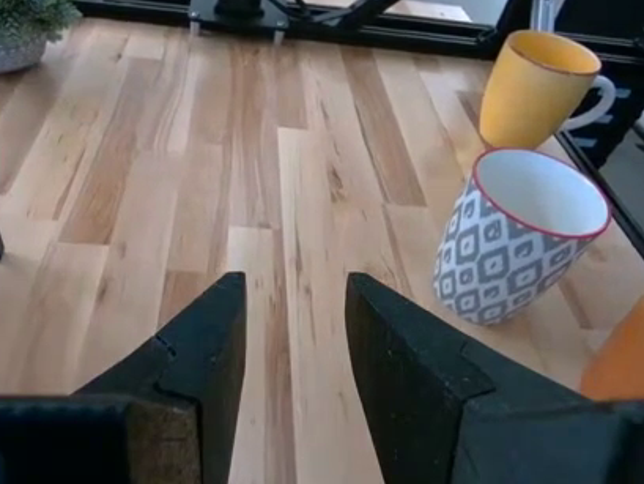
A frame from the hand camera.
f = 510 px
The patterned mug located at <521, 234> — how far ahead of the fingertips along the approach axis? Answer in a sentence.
The approach depth from the fingertips to the patterned mug located at <521, 234> is about 0.178 meters.

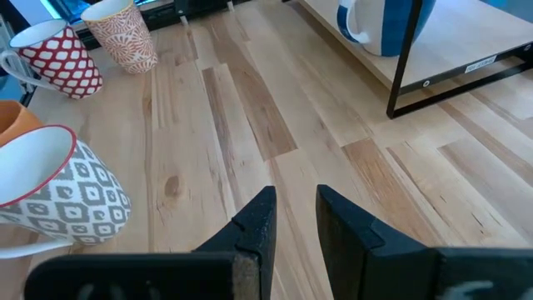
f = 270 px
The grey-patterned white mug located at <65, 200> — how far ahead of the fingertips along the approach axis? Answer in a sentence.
The approach depth from the fingertips to the grey-patterned white mug located at <65, 200> is about 0.094 meters.

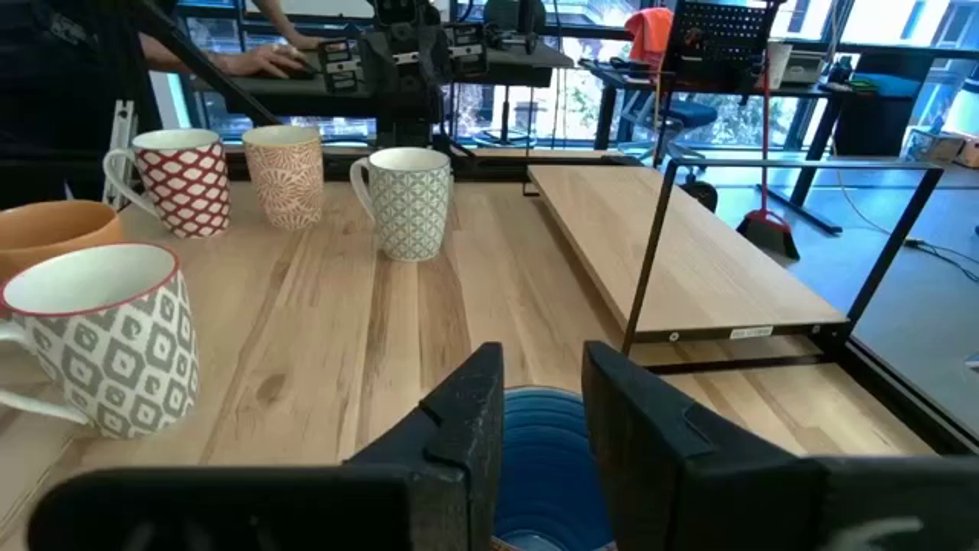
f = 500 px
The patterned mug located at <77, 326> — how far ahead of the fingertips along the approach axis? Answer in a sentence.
The approach depth from the fingertips to the patterned mug located at <77, 326> is about 0.140 meters.

